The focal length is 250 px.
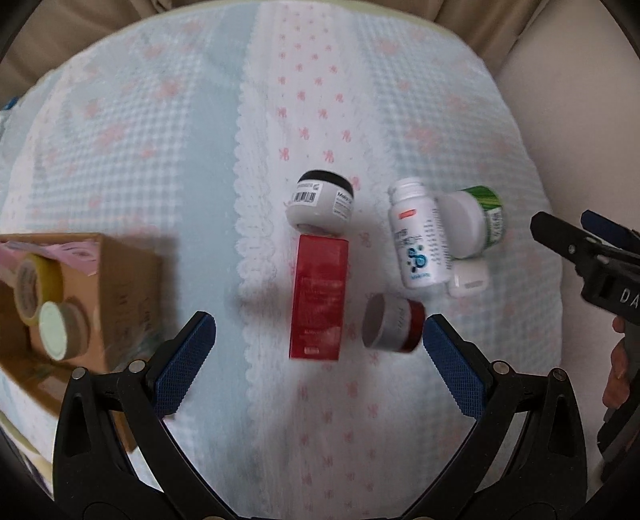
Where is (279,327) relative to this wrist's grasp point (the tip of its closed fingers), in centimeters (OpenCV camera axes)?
(-3.7, 3.5, 8.1)

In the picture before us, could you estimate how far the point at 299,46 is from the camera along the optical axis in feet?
0.997

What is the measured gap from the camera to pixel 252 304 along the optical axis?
0.213m

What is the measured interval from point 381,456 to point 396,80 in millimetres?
504

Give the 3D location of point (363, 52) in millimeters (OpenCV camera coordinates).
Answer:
(72, -330, 313)

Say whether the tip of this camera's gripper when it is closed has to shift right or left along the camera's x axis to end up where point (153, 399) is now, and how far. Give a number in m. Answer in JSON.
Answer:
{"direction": "left", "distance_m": 0.054}

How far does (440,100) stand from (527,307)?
34.6 cm

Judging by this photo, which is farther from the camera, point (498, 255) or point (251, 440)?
point (498, 255)

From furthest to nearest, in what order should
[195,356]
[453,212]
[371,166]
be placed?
[371,166] > [453,212] > [195,356]

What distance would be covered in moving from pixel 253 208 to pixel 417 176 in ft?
0.636

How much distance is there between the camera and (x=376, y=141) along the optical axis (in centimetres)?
27.7

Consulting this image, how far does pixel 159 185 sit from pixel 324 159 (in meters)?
0.185

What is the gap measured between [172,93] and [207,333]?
335mm

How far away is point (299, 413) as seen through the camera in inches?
7.59

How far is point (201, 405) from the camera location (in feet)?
0.589

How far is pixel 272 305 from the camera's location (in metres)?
0.215

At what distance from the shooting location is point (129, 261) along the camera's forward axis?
15.2cm

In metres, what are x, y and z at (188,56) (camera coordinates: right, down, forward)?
(-0.218, -0.318, 0.268)

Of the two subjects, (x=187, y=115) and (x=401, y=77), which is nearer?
(x=187, y=115)

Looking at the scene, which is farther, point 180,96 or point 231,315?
point 180,96

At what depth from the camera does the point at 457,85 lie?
31.8cm

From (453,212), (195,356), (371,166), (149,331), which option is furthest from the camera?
(371,166)

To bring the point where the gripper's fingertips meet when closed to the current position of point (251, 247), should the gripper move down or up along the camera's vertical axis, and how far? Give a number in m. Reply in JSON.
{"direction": "up", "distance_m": 0.037}

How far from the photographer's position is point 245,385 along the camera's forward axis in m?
0.193

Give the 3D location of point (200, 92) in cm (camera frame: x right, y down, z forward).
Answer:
(-16.1, -21.1, 25.4)

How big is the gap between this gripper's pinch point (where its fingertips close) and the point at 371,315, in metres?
0.093

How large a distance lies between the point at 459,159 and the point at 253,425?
1.345 feet
